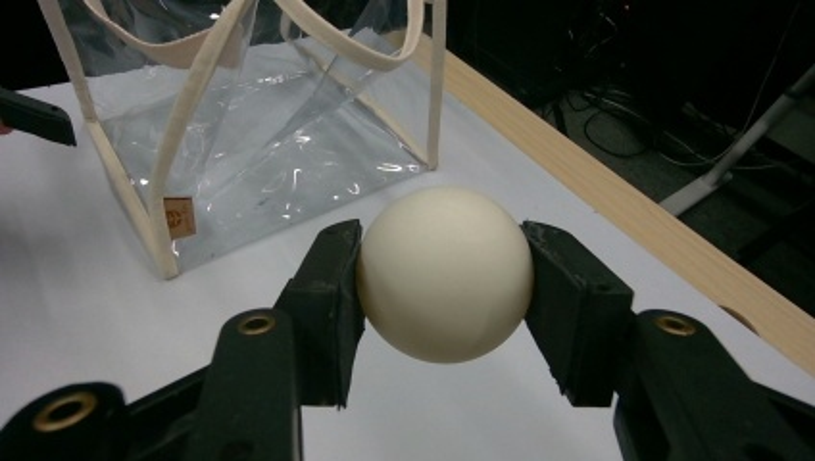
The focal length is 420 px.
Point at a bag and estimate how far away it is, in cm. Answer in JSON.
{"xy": [262, 100], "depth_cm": 43.8}
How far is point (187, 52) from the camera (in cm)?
24.5
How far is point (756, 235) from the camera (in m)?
1.34
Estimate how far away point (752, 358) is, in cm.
30.7
